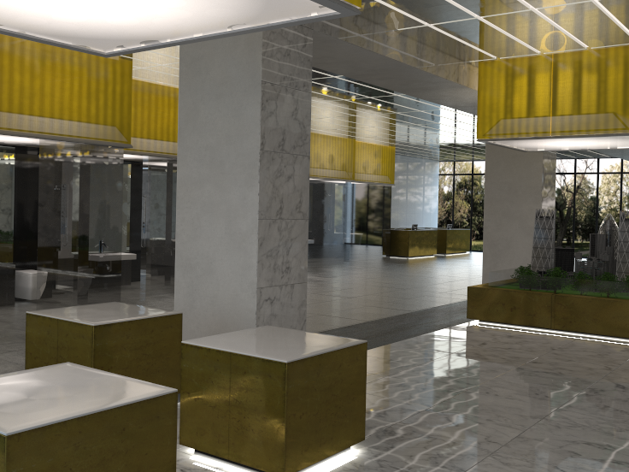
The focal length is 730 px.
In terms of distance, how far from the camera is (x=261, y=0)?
566cm

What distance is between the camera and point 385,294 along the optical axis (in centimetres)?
2275

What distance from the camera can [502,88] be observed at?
1681 cm

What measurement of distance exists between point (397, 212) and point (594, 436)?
37.0m

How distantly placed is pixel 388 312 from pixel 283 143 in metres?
8.70

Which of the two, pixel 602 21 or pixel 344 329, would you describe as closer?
pixel 602 21

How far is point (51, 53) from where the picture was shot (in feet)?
47.7

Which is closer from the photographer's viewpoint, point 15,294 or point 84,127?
point 84,127

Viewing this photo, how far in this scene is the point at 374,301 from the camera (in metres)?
20.9

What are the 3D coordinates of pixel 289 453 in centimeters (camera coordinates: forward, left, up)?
(676, 25, -198)

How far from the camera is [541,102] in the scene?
1640 centimetres

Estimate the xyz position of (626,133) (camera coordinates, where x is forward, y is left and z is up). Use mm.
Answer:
(15613, -6029, 2028)

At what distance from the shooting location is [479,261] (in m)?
40.3

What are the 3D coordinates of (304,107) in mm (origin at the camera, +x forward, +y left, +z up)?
(11519, 166, 2015)

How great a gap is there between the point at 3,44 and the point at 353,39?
680 cm

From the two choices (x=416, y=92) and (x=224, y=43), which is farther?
(x=416, y=92)

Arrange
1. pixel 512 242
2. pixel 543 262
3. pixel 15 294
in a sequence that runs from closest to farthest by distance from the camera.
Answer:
pixel 15 294, pixel 543 262, pixel 512 242

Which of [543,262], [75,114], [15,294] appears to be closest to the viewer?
[75,114]

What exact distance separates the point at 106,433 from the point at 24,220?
14174 mm

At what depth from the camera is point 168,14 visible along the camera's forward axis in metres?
6.02

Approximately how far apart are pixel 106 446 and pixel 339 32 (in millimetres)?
9119

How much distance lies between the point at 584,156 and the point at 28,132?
3772cm

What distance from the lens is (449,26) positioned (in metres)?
13.7
